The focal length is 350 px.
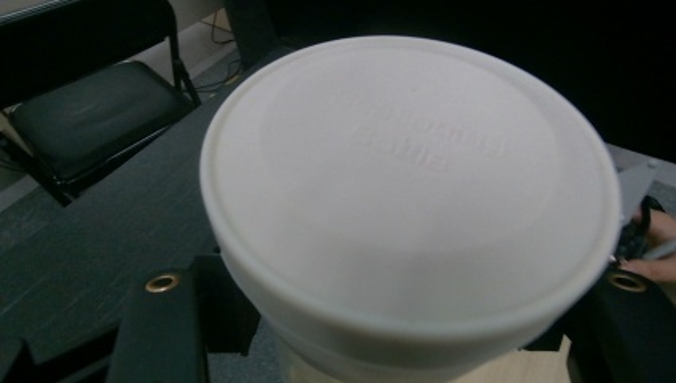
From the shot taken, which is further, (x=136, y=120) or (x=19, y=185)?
(x=19, y=185)

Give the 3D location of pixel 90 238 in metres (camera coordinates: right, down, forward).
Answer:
(-0.318, 0.062, 0.442)

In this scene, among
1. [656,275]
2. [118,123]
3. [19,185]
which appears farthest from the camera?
[19,185]

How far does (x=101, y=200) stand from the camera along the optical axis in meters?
0.483

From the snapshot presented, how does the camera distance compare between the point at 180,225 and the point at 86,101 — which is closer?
the point at 180,225

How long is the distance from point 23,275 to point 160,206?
16.6 cm

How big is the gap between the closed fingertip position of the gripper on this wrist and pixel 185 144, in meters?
0.513

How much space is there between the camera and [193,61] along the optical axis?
174.0 centimetres

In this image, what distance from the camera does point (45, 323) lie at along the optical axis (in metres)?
0.372

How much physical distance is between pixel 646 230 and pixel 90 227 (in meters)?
0.664

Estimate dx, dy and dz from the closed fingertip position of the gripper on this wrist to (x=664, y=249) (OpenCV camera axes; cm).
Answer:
(32.6, 5.4, 24.0)

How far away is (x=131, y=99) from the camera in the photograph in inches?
38.40

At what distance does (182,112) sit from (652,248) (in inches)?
39.97

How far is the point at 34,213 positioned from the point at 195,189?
3.968 feet

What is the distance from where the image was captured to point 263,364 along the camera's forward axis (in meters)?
0.347

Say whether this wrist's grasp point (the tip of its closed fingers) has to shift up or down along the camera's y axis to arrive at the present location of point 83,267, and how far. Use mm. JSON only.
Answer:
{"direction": "down", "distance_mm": 86}

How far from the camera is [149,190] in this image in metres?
0.493

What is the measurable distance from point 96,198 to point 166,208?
0.356ft

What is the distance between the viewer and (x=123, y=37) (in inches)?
30.87

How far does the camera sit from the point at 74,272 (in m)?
0.411

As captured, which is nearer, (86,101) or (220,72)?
(86,101)

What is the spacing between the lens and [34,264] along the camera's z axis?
1.374 feet

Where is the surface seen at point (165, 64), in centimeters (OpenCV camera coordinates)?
(-66.4, -48.8, 132.8)

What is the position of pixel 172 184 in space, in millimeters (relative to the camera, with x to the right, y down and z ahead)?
(-237, -10, 499)

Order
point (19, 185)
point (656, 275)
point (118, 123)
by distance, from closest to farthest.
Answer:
point (656, 275) < point (118, 123) < point (19, 185)

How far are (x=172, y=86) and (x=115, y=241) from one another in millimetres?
730

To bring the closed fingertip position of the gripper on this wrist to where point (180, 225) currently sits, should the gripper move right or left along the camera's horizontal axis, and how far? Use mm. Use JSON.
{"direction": "left", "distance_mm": 216}
